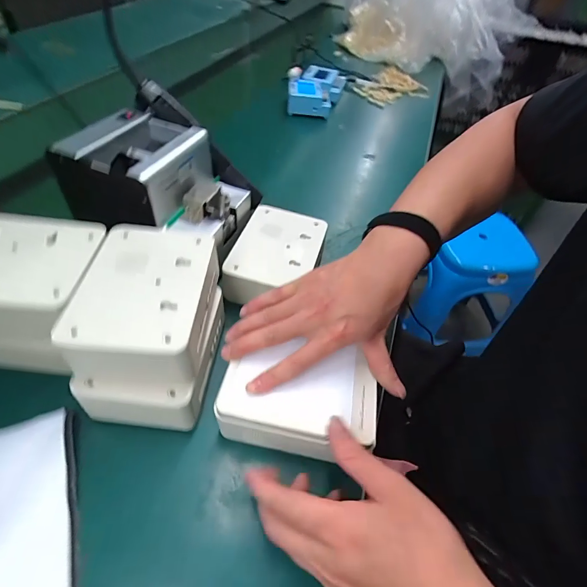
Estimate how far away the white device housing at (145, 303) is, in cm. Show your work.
Edge pixels: (53, 327), (207, 327)
Actual span ≈ 14.1 cm
Span in the image = 207 - 53 = 154 px
Focal length ≈ 350 px
Distance from the camera = focal length * actual span / span in the image = 350 * 14.1 / 154 = 32.0 cm
